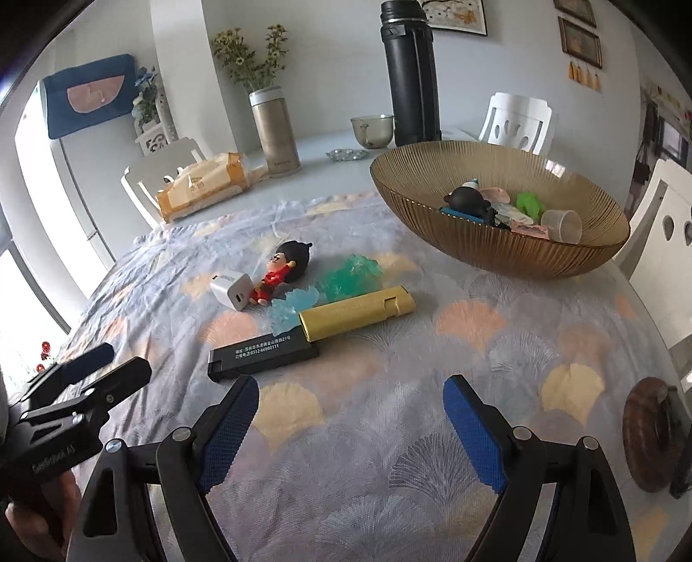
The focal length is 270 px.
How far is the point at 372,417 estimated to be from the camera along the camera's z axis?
14.0 cm

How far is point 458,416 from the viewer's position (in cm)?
9.6

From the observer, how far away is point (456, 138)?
616 mm

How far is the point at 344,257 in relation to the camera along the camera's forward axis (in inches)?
9.74

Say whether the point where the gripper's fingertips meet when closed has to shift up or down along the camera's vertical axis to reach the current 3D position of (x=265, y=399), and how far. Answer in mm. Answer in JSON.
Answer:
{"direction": "down", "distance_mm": 22}

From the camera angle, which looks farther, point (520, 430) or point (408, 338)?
point (408, 338)

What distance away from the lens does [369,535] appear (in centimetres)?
9.4

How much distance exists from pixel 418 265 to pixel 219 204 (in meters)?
0.403

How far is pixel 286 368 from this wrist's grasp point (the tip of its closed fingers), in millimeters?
60

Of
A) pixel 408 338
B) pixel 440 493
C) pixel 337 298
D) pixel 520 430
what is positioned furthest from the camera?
pixel 337 298

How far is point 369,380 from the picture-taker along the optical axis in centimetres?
15.7

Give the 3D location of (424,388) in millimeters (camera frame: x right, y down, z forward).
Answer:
(44, 48, 147)

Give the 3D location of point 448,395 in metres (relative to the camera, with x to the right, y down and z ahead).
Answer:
(0.045, 0.039, 0.109)

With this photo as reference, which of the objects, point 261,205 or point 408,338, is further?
point 261,205

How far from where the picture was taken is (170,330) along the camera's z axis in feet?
0.707

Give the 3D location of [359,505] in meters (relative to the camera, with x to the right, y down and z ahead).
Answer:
(0.005, 0.098, 0.106)

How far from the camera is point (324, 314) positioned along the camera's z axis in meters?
0.168

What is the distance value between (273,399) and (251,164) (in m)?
0.723

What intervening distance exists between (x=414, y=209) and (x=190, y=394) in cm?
20.4

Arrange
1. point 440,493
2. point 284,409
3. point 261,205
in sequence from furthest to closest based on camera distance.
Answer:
point 261,205 → point 284,409 → point 440,493

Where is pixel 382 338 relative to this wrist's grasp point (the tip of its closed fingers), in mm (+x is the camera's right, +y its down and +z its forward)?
(21, -16, 49)

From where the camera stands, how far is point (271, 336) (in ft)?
0.582

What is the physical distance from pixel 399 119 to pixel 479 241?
50.6 cm

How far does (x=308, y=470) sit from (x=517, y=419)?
12.0 centimetres

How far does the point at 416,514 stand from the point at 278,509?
7.1 centimetres

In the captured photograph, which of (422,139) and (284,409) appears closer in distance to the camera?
(284,409)

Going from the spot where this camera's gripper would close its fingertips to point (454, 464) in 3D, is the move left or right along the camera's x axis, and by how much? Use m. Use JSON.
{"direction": "right", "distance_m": 0.053}
